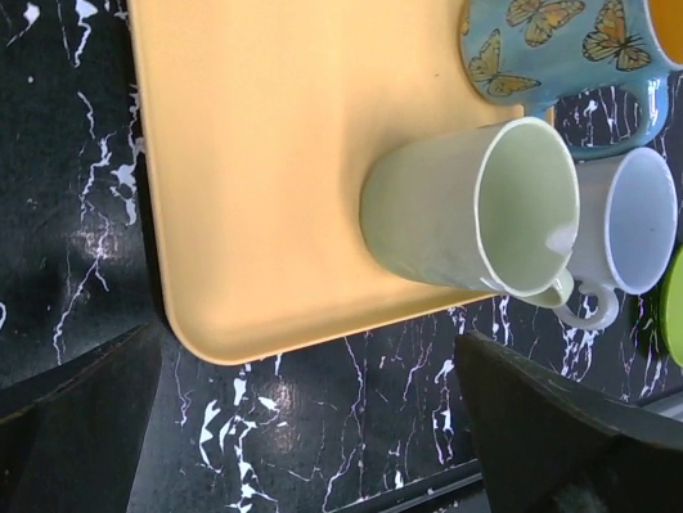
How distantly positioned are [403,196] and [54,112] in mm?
166

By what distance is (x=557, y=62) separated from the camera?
0.976ft

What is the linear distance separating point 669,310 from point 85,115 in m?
0.576

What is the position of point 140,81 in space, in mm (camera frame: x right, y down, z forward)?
(-86, -75, 212)

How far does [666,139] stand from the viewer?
543 millimetres

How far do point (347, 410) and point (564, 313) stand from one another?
15.4 cm

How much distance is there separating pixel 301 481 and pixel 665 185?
0.290 m

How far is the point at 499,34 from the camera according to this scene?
1.032 feet

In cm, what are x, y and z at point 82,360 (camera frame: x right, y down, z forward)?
(-5.8, 2.3, 10.8)

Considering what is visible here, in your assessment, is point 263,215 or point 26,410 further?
point 263,215

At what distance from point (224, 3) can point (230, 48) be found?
0.021m

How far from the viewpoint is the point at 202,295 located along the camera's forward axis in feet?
0.798

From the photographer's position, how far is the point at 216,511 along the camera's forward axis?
0.838ft

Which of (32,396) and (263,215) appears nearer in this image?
(32,396)

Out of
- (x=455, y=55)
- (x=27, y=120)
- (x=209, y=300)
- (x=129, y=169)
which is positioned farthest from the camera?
(x=455, y=55)

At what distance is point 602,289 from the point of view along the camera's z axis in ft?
1.009

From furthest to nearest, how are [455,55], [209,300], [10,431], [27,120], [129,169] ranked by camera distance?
[455,55]
[209,300]
[129,169]
[27,120]
[10,431]

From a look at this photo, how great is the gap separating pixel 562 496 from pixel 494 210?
0.235 meters

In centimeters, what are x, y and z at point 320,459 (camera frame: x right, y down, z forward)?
(-1.2, 12.2, 29.4)

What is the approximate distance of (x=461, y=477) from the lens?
1.233ft

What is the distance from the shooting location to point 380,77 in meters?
0.304

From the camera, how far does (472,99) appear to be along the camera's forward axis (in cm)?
35.3

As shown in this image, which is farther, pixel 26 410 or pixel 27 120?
pixel 27 120
